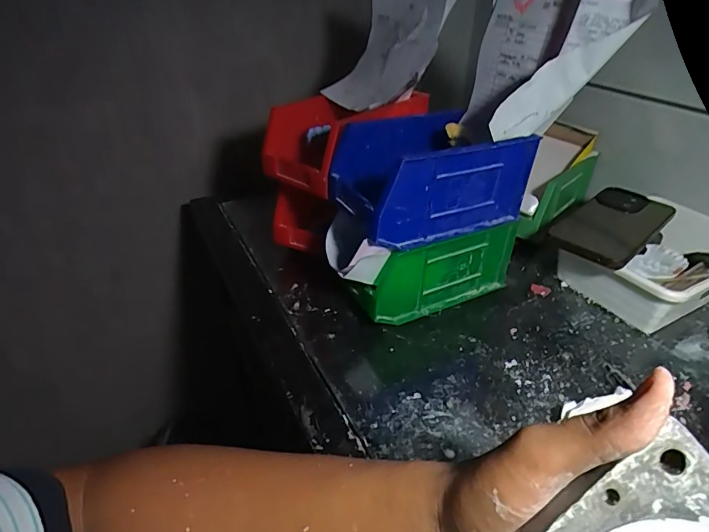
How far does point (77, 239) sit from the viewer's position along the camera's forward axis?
72.7cm

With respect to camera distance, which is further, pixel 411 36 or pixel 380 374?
pixel 411 36

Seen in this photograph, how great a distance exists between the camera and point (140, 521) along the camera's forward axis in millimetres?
274

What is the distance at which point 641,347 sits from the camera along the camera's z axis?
0.424 m

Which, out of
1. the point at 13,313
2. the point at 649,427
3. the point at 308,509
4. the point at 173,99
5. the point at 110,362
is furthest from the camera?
the point at 110,362

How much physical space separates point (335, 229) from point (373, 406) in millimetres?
173

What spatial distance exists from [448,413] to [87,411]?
826 millimetres

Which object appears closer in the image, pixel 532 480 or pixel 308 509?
pixel 532 480

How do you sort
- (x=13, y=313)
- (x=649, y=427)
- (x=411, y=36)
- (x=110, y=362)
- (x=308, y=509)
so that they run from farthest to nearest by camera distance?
(x=110, y=362)
(x=13, y=313)
(x=411, y=36)
(x=308, y=509)
(x=649, y=427)

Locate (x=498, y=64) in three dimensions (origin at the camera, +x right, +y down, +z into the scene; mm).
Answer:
(133, -185, 417)

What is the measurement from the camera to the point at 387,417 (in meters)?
0.359

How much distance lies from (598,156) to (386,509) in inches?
20.99

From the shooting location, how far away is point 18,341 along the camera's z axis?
0.814 meters

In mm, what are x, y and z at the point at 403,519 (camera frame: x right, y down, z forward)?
(26, 132, 237)

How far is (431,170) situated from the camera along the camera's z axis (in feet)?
1.193

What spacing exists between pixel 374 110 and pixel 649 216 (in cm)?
31.8

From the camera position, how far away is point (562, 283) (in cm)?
49.9

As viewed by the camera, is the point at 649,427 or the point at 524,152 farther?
the point at 524,152

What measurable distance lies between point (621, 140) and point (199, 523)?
61.5cm

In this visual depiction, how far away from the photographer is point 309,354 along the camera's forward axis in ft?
1.369

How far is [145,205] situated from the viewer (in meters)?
0.720

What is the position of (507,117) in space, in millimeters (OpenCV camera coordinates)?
(124, -119, 366)

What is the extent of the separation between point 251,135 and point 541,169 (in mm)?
434
